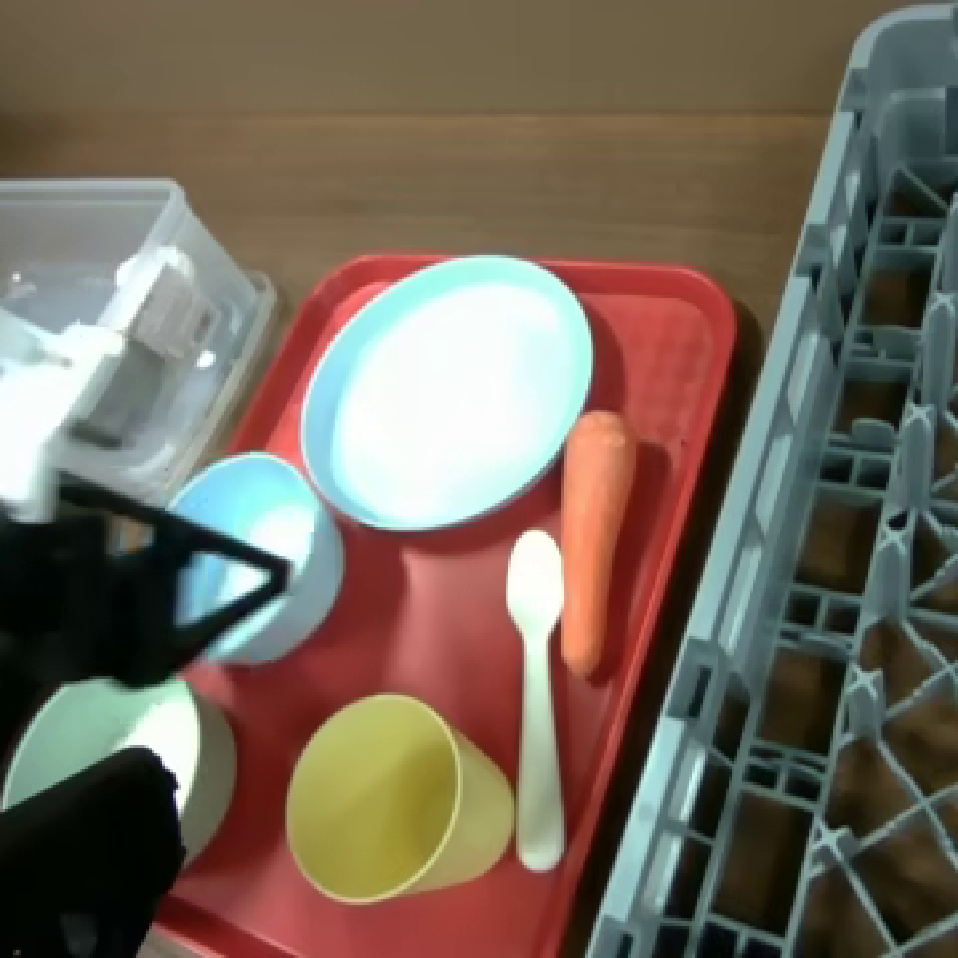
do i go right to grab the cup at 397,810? no
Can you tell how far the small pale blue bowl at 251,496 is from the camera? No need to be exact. approximately 50 centimetres
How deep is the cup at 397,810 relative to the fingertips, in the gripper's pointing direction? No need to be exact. approximately 21 centimetres
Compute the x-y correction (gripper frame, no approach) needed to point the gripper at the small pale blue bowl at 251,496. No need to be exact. left: 19 centimetres, down: 15 centimetres
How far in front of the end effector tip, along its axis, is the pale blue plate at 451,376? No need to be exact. approximately 43 centimetres
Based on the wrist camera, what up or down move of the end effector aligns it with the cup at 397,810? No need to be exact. down: 22 centimetres
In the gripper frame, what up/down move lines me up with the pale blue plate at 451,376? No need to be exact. down: 9 centimetres
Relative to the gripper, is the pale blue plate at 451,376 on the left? yes
